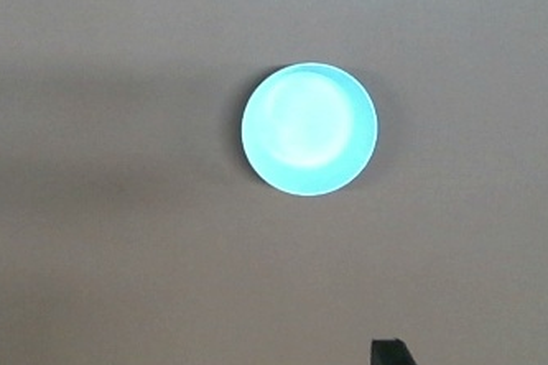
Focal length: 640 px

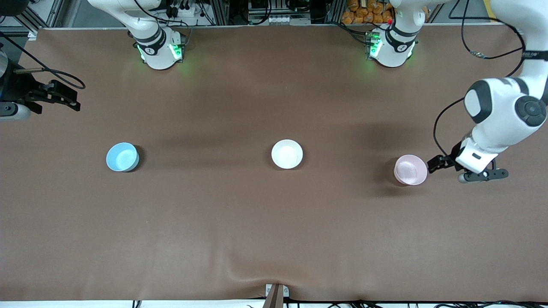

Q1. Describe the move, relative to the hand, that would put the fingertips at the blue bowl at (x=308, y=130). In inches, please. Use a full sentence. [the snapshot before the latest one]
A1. Getting the fingertips onto the blue bowl at (x=308, y=130) requires moving 3.6 inches right, 0.0 inches up and 17.0 inches forward.

